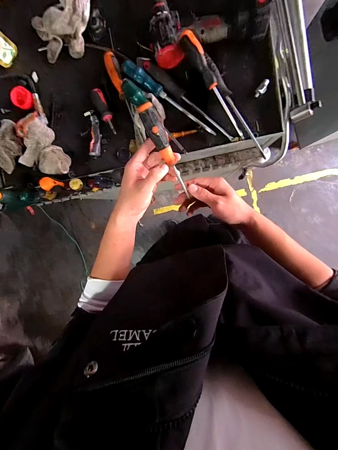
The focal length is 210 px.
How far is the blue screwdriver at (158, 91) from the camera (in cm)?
44.2
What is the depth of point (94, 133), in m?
0.48
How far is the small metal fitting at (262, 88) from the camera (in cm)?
43.0
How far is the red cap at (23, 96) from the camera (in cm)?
50.0
